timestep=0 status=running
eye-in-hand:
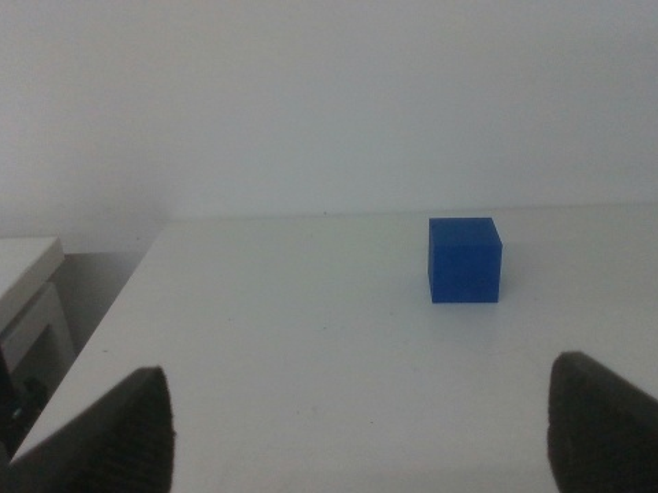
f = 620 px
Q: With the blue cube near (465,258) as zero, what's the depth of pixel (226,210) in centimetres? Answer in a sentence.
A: Compared with the blue cube near (465,258), pixel (226,210) is farther from the lens by 19.7 centimetres.
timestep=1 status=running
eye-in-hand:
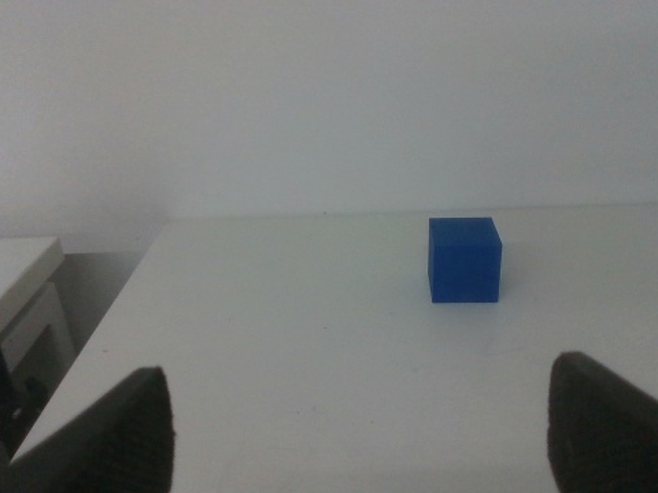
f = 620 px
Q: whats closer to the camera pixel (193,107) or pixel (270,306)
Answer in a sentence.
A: Comparing how far pixel (193,107) and pixel (270,306) are from the camera, the nearer is pixel (270,306).
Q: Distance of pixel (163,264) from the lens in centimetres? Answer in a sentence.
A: Measured from the camera, pixel (163,264) is 58.6 centimetres away.
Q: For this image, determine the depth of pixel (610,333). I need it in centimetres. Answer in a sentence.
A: Pixel (610,333) has a depth from the camera of 42.9 centimetres.
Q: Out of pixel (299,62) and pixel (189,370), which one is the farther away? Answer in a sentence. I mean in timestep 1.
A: Seen from the camera, of pixel (299,62) and pixel (189,370) the further one is pixel (299,62).
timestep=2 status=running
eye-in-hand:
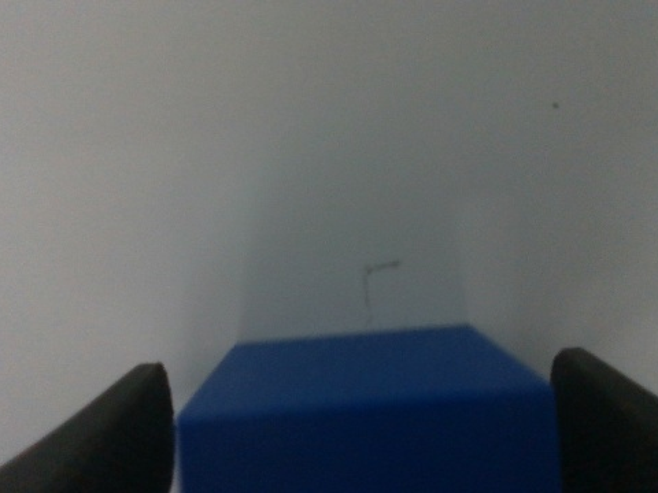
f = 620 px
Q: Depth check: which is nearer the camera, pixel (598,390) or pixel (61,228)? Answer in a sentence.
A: Between pixel (598,390) and pixel (61,228), the one more in the foreground is pixel (598,390).
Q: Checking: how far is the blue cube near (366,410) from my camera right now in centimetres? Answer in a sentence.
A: Judging by eye, the blue cube near (366,410) is 10.3 centimetres from the camera.
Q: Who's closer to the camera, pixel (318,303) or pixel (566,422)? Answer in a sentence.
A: The nearer to the camera, of pixel (318,303) and pixel (566,422), is pixel (566,422).
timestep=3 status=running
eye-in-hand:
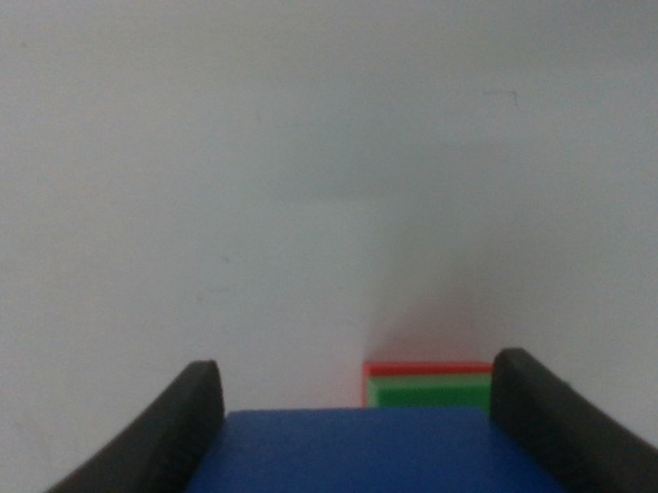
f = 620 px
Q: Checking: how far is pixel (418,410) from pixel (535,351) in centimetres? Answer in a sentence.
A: Pixel (418,410) and pixel (535,351) are 13.7 centimetres apart.
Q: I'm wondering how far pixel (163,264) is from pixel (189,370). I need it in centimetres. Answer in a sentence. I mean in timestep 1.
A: Pixel (189,370) and pixel (163,264) are 17.7 centimetres apart.
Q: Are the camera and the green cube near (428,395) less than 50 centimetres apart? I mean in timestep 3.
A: Yes
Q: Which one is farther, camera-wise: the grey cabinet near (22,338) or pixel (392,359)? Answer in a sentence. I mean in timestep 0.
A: Depth comparison of the grey cabinet near (22,338) and pixel (392,359): the farther is the grey cabinet near (22,338).
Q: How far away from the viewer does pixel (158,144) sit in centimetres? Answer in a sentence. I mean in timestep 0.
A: The distance from the camera to pixel (158,144) is 63.0 centimetres.
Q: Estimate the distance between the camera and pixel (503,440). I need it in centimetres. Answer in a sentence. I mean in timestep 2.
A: Looking through the camera, pixel (503,440) is about 10.3 centimetres away.
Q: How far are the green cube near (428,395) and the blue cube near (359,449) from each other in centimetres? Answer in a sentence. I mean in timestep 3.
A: The straight-line distance between the green cube near (428,395) and the blue cube near (359,449) is 11.2 centimetres.
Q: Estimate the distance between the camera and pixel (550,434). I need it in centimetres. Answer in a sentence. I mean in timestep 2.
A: The camera sees pixel (550,434) at a depth of 10.4 centimetres.
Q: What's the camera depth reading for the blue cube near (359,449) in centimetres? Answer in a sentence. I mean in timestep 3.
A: The blue cube near (359,449) sits 11.3 centimetres from the camera.
